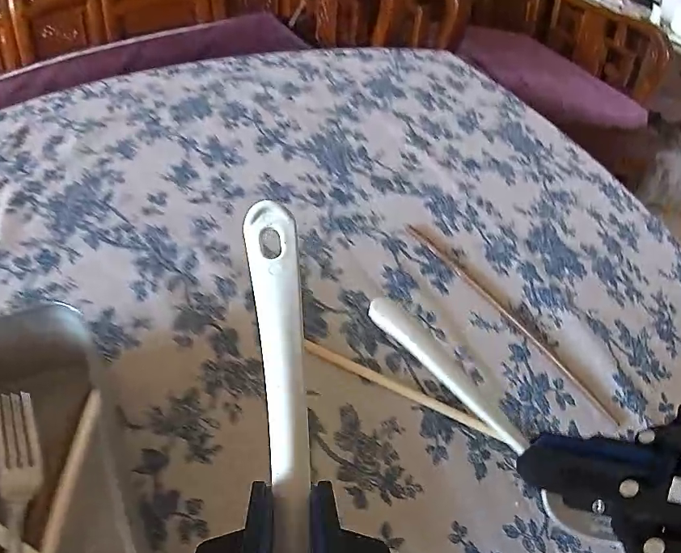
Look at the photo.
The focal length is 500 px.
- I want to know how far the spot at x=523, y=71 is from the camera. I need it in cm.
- 102.0 cm
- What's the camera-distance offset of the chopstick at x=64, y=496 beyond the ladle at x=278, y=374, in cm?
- 6.3 cm
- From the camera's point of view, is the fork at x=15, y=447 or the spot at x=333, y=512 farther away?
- The fork at x=15, y=447
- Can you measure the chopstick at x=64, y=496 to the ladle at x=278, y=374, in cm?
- 15.5 cm
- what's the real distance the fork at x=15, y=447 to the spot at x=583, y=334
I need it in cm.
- 37.2 cm
